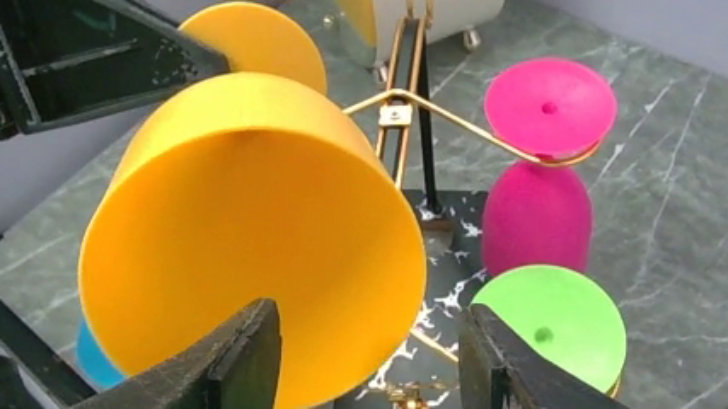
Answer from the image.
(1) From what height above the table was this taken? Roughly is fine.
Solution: 23 in.
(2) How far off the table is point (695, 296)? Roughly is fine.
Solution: 0 in.
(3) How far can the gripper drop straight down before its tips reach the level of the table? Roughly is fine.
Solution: 18 in.
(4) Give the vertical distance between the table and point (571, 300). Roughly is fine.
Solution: 11 in.
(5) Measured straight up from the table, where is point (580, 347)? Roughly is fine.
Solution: 11 in.
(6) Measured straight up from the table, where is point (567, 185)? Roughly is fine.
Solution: 9 in.
